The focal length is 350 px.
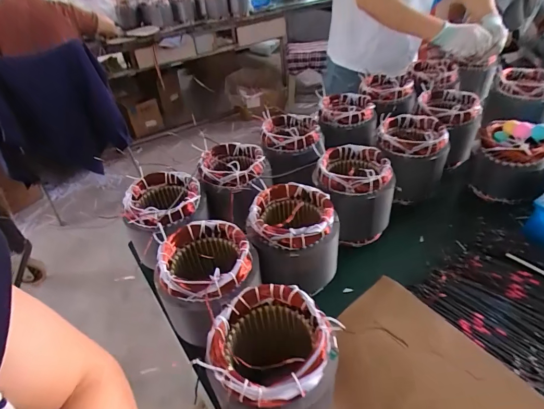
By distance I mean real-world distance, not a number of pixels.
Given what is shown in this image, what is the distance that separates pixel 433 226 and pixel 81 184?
2.312 m

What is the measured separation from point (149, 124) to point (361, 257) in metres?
2.470

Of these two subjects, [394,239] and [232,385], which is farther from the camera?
[394,239]

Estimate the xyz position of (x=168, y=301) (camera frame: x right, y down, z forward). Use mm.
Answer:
(-147, 137, 490)

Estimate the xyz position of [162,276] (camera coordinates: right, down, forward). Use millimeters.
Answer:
(-153, 100, 486)

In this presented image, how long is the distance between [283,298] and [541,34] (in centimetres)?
183.4

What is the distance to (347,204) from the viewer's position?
0.664 metres

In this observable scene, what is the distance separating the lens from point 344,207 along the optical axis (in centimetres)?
66.8

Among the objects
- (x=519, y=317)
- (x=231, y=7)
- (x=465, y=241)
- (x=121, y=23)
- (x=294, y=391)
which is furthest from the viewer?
(x=121, y=23)

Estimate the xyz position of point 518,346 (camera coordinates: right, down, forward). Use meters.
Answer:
(0.350, 0.202, 0.492)

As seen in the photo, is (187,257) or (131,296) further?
(131,296)

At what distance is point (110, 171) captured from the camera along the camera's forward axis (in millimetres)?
2353

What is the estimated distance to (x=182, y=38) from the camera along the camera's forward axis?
221.7 centimetres

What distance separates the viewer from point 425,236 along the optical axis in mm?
741

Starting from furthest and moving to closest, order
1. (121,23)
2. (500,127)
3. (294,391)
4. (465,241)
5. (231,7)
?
(121,23) → (231,7) → (500,127) → (465,241) → (294,391)

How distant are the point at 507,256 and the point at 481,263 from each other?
0.048m

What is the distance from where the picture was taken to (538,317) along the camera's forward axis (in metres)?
0.532

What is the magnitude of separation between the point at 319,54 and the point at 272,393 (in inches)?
100.14

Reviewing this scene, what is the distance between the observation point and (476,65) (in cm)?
112.1

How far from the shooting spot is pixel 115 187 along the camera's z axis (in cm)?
236.3

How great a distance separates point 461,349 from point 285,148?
50.9 centimetres

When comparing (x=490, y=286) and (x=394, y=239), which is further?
(x=394, y=239)

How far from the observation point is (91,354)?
0.870ft
